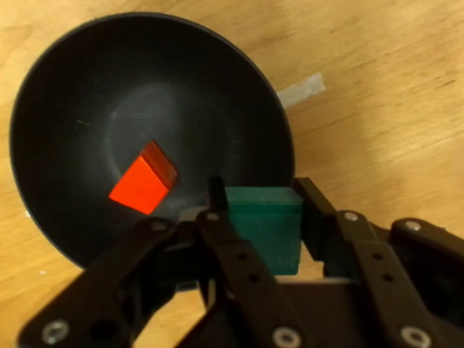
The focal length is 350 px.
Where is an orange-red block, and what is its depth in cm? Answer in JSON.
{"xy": [141, 186], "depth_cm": 25.2}
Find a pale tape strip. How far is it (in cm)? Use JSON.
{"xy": [303, 90], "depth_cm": 24.7}
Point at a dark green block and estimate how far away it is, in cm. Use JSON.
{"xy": [267, 234], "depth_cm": 15.1}
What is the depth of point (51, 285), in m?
0.321
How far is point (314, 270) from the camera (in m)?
0.295
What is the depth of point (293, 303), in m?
0.089
